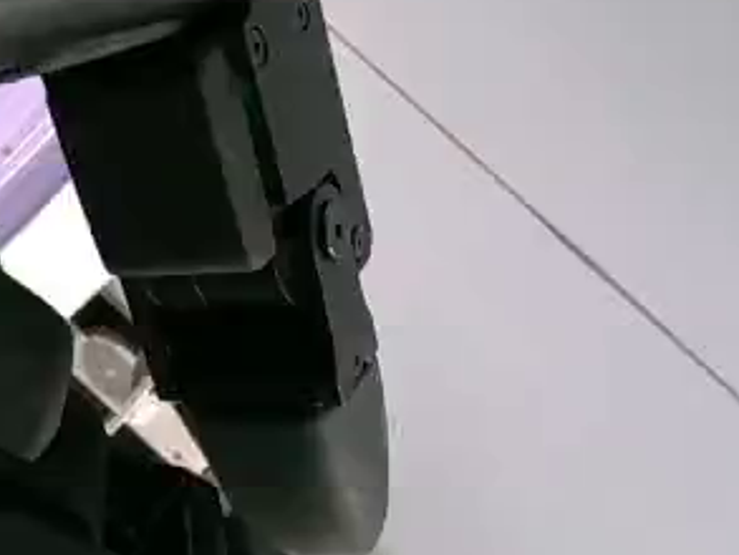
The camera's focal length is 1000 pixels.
Depth comparison of the spot at (619, 192) and the spot at (566, 508): the farther is the spot at (566, 508).
The Euclidean distance from the spot at (467, 404) to the spot at (619, 192) measures 19.0 cm.
The actual distance between the spot at (508, 283) and the spot at (720, 520) is close to 18.6 cm.
The spot at (689, 36) sits 47.8 cm from the camera.
The camera's distance to the spot at (720, 520) comes out to 60.9 cm.
